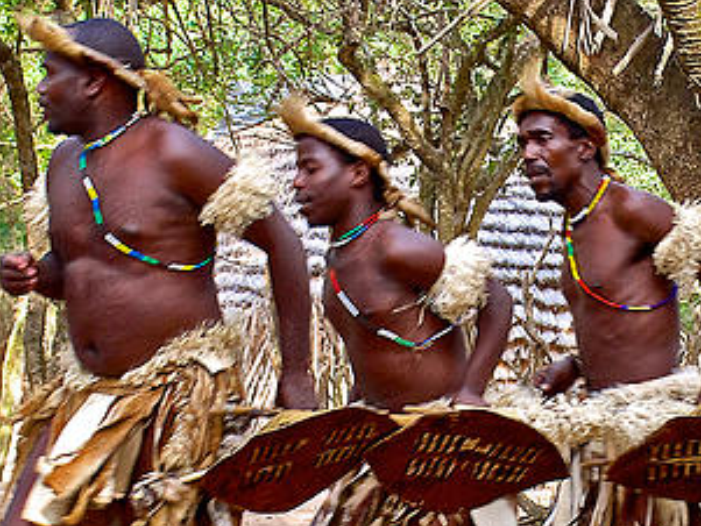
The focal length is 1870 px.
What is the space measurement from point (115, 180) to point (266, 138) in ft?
26.8

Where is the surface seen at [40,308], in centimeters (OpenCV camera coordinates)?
(-377, 55, 2327)

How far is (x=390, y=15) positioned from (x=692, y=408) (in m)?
5.23

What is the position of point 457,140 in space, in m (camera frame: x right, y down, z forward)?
(0.71, -0.81, 12.31)

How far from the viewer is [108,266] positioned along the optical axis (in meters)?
4.64

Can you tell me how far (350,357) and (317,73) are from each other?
6.45 m

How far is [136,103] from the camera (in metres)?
4.82

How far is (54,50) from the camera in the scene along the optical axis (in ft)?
15.4

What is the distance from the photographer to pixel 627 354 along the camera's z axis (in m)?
5.05

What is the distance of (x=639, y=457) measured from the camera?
4.69 meters

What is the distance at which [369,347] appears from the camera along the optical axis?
15.9 feet

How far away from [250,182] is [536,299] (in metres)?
9.39

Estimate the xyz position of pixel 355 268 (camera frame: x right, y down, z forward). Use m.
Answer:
(0.01, 0.01, 4.84)

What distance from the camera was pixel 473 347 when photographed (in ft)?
16.1

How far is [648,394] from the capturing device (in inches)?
193

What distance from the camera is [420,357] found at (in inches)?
191

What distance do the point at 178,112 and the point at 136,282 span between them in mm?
457
